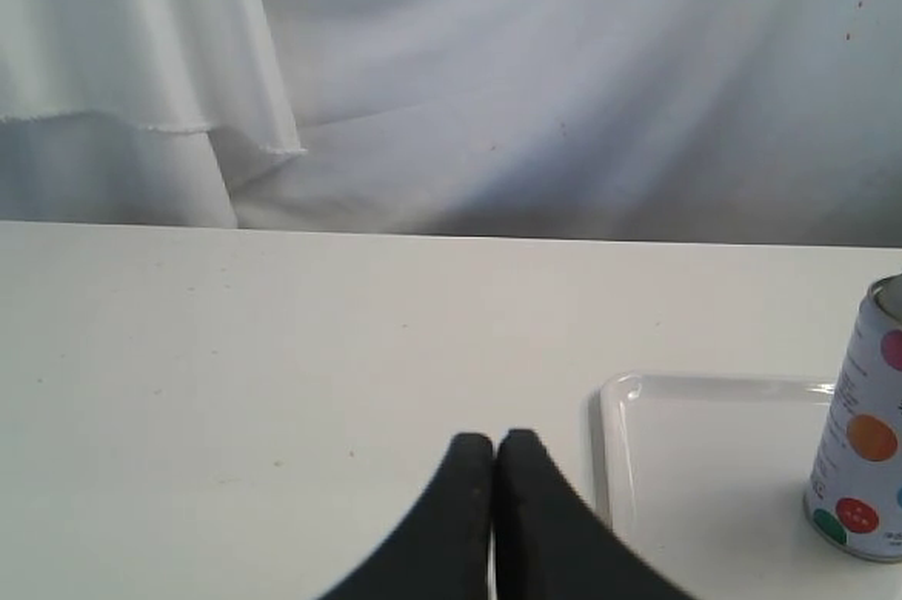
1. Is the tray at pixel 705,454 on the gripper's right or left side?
For the tray at pixel 705,454, it's right.
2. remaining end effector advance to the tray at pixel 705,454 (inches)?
11 inches.
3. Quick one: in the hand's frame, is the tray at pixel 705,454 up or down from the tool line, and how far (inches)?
You'd move 6 inches down.
